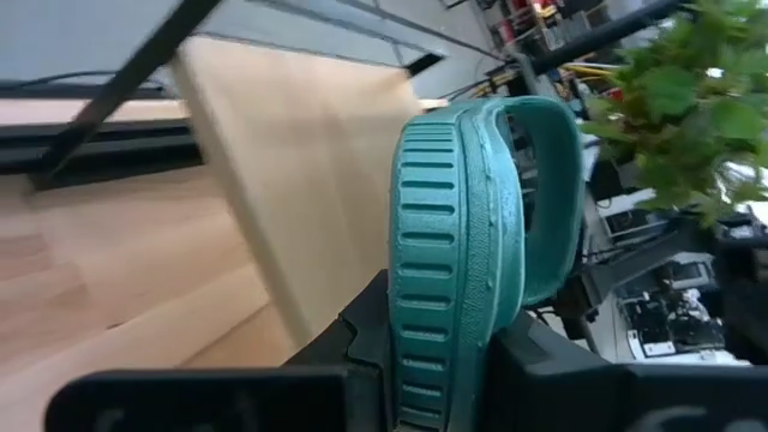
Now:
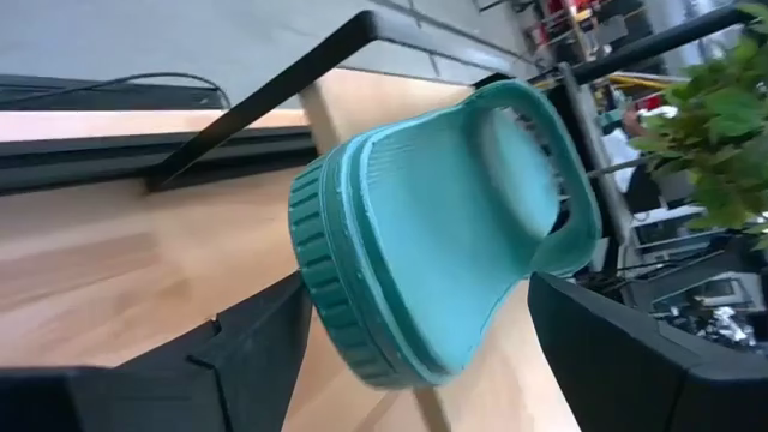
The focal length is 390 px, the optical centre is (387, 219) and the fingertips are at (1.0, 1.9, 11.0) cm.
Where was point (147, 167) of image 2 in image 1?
[21, 162]
